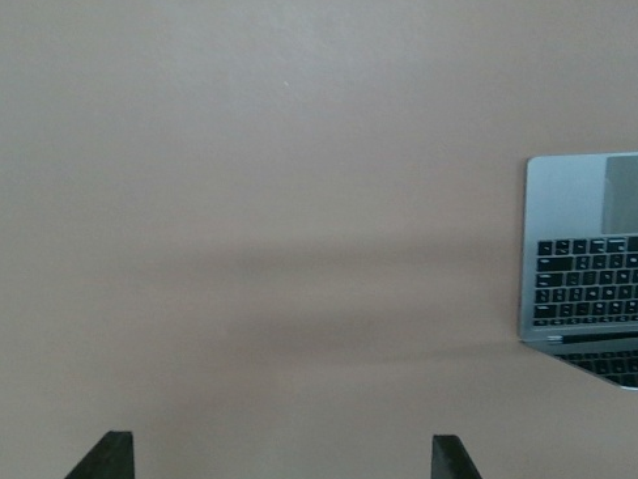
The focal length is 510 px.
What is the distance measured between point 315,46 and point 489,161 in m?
0.217

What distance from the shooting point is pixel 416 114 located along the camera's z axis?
0.528 meters

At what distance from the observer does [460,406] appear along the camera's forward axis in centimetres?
59.6

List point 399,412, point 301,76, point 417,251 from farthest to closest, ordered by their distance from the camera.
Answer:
1. point 399,412
2. point 417,251
3. point 301,76

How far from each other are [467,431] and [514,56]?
16.74 inches

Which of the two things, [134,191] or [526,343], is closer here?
[134,191]

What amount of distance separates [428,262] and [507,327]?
123 mm

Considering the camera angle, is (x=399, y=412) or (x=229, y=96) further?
(x=399, y=412)

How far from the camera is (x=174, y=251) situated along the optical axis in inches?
21.74

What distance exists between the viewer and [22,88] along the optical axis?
1.689 ft

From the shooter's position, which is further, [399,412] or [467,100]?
[399,412]

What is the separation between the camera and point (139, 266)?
0.555 m

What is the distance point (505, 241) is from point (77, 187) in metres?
0.465

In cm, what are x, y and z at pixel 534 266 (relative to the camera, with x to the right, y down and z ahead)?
(23.7, 3.0, 55.9)

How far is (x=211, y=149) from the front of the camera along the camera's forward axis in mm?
531

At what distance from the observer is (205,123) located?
0.525 m

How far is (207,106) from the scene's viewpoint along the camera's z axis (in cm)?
52.2

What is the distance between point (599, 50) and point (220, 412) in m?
0.571

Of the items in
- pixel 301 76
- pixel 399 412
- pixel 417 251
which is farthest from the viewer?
pixel 399 412

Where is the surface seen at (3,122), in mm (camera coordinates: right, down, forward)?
(-327, -121, 521)

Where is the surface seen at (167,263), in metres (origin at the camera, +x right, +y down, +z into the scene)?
(-0.166, 0.027, 0.554)

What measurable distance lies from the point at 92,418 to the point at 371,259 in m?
0.380

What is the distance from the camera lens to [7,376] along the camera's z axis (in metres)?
0.578
